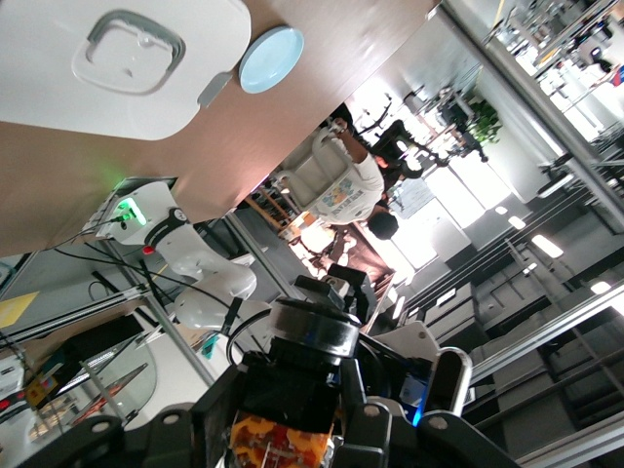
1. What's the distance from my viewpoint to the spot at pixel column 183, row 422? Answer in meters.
0.110 meters
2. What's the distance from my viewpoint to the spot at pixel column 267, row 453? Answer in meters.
0.137 meters
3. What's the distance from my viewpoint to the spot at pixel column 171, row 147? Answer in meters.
0.943 meters
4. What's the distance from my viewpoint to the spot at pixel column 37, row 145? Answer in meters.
0.644 meters
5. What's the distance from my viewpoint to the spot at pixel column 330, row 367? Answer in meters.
0.153 meters
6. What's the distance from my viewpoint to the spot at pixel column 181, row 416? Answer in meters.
0.114 meters
